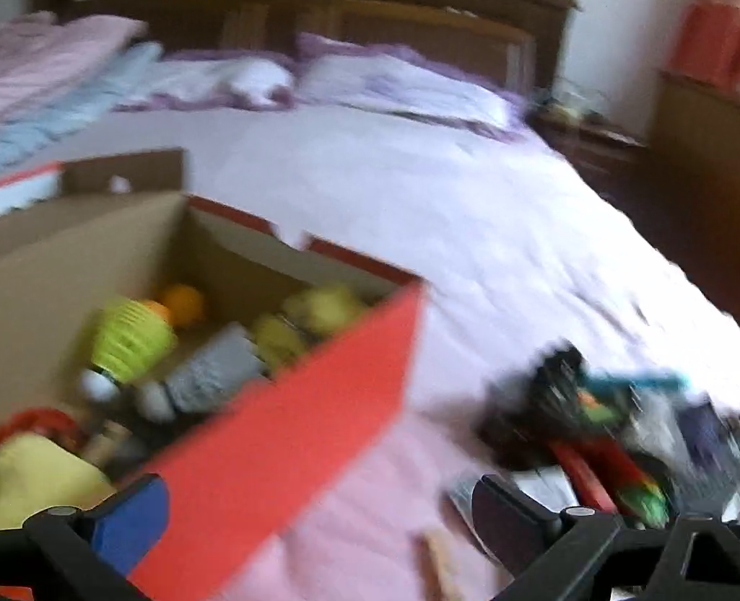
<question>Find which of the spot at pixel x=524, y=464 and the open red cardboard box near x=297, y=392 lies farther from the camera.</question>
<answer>The spot at pixel x=524, y=464.</answer>
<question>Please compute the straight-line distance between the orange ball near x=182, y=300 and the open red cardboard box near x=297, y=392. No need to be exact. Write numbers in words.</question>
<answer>Twenty-four centimetres.</answer>
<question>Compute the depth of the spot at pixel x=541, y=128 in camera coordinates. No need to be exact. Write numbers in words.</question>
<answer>One hundred seventy-seven centimetres.</answer>
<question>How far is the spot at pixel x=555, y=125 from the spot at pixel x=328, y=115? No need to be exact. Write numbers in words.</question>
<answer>Eighty-three centimetres.</answer>
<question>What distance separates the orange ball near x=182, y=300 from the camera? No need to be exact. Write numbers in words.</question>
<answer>Forty-six centimetres.</answer>
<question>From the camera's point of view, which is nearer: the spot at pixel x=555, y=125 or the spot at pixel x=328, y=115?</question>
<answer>The spot at pixel x=328, y=115.</answer>
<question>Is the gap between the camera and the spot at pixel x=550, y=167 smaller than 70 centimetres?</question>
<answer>No.</answer>
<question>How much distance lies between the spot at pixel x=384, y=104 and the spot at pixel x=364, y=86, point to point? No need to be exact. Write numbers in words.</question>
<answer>Thirteen centimetres.</answer>
